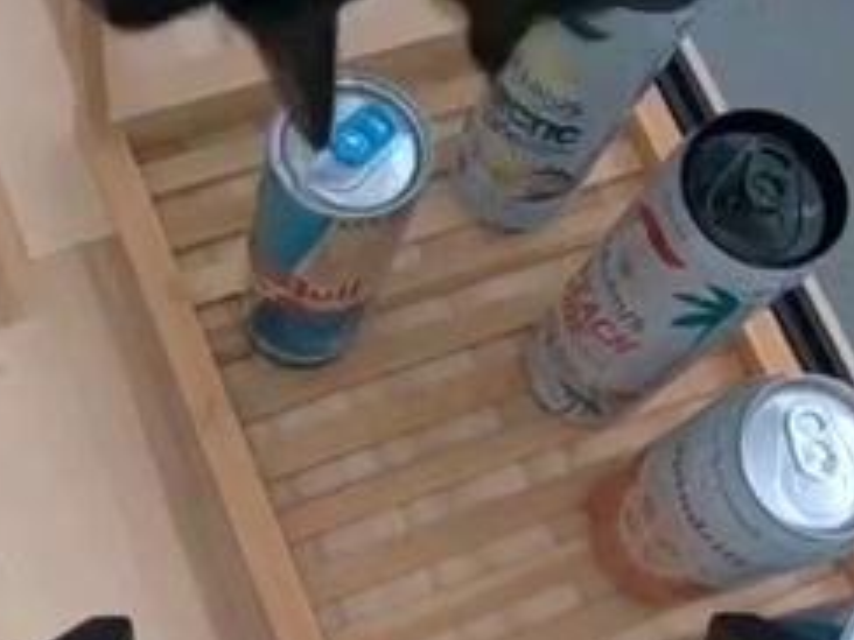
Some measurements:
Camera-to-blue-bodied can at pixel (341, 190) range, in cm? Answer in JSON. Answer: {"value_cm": 35.2}
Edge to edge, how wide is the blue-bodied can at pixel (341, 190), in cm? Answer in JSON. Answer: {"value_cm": 4.8}
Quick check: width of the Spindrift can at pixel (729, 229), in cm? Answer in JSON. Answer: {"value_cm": 5.1}
